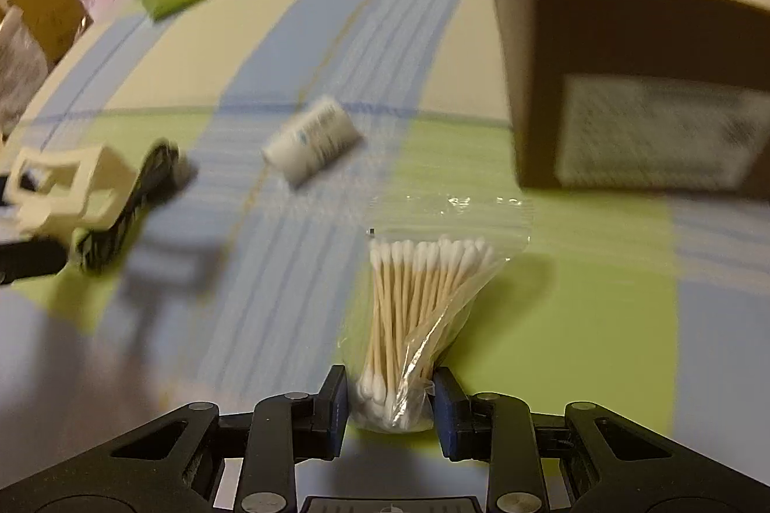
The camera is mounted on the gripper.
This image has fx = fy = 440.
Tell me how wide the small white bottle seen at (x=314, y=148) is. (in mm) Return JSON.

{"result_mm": 46}

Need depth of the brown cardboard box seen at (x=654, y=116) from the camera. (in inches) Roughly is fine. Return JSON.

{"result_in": 6}

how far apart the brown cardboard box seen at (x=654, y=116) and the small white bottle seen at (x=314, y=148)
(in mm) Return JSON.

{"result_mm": 159}

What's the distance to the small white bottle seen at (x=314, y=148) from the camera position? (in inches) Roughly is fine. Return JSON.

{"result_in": 8}

